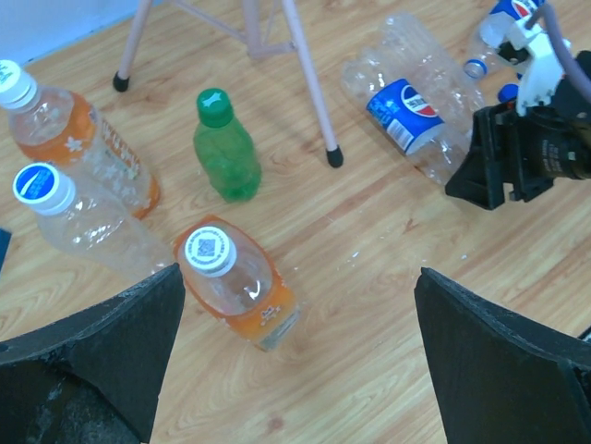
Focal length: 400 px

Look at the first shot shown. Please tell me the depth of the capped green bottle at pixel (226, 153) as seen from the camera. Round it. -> From the look of it, the capped green bottle at pixel (226, 153) is 39 cm from the camera.
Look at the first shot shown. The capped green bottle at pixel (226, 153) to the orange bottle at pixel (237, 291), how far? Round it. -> Going straight from the capped green bottle at pixel (226, 153) to the orange bottle at pixel (237, 291) covers 16 cm.
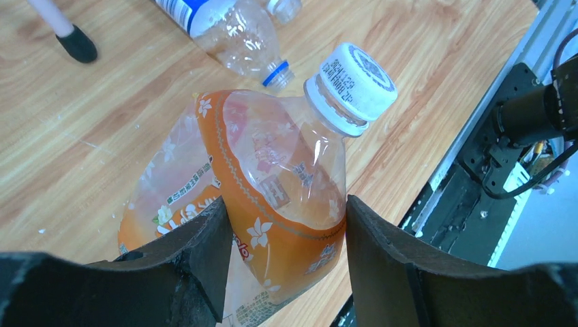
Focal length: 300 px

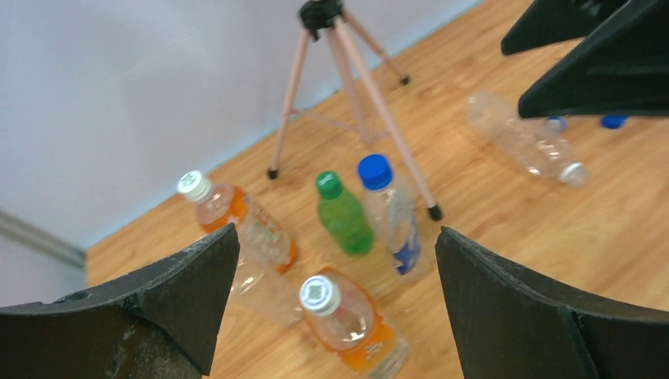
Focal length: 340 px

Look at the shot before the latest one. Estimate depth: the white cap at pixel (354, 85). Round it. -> The depth of the white cap at pixel (354, 85) is 10 cm.
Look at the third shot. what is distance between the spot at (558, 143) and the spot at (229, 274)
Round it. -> The distance from the spot at (558, 143) to the spot at (229, 274) is 49 cm.
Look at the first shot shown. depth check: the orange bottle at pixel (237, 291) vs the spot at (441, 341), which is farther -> Ranking the orange bottle at pixel (237, 291) and the spot at (441, 341) by depth, the farther comes out as the orange bottle at pixel (237, 291).
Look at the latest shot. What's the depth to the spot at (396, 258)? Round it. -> The range from the camera to the spot at (396, 258) is 37 cm.
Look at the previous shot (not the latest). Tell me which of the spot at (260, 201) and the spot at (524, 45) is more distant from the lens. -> Between the spot at (260, 201) and the spot at (524, 45), the one lying at greater depth is the spot at (524, 45).
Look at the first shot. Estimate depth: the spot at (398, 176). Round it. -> The distance between the lens and the spot at (398, 176) is 50 cm.
